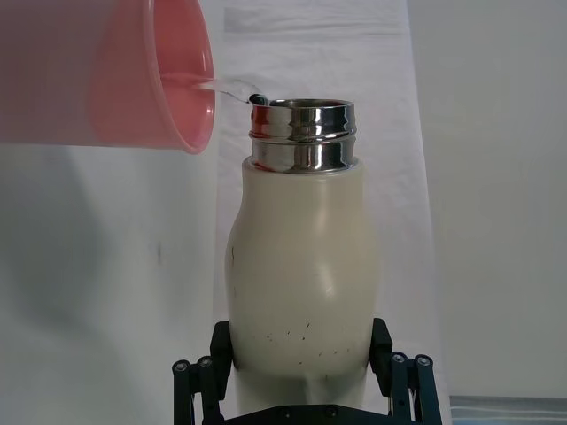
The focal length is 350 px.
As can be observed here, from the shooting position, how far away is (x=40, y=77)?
11.4 centimetres

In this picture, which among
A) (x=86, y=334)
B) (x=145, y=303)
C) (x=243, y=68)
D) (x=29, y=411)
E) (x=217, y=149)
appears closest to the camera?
(x=29, y=411)

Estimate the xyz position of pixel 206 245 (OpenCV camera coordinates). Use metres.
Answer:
(-0.099, 0.034, 0.434)

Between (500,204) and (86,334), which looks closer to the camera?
(86,334)

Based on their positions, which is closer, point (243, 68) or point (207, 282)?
point (207, 282)

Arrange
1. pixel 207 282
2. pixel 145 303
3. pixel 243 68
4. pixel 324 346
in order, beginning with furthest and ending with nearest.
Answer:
1. pixel 243 68
2. pixel 207 282
3. pixel 145 303
4. pixel 324 346

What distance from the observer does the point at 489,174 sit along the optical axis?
2.331ft

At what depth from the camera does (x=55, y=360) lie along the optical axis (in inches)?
6.81

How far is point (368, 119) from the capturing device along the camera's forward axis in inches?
22.17

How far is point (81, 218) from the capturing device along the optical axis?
0.196 m

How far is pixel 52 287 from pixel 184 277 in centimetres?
18.6

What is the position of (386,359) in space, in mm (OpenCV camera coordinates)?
(43, 61, 149)

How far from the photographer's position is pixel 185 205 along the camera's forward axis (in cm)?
36.6

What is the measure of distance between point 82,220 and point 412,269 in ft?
1.410

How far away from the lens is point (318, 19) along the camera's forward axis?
61.5 centimetres

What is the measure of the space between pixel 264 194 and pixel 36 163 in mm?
121

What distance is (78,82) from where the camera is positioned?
11.3 centimetres

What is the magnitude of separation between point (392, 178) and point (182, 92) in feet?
1.403

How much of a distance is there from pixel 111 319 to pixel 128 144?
0.137 meters

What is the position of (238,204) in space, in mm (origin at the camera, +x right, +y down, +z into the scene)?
(-75, -22, 545)

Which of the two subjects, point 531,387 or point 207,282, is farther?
point 531,387

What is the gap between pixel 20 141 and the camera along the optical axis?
143 mm

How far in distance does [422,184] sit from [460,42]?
0.414 m
